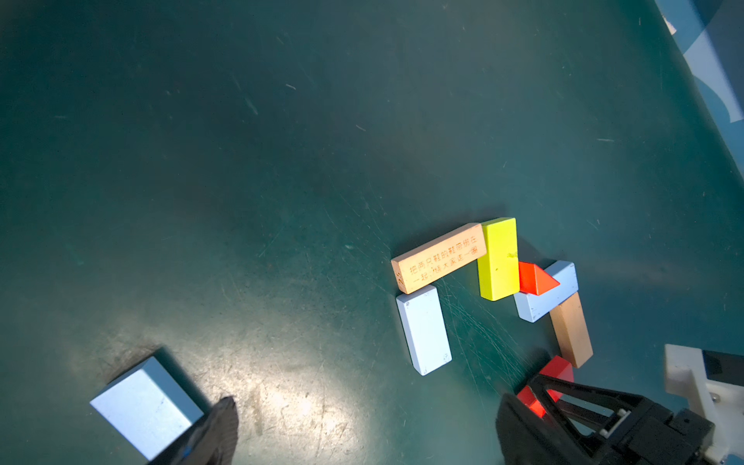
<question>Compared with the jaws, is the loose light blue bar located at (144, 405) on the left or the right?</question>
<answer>Left.</answer>
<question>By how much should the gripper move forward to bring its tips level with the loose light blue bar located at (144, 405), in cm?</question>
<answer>2.8 centimetres.</answer>
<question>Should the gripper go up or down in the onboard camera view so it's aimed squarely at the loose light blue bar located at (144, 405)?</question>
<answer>Down.</answer>
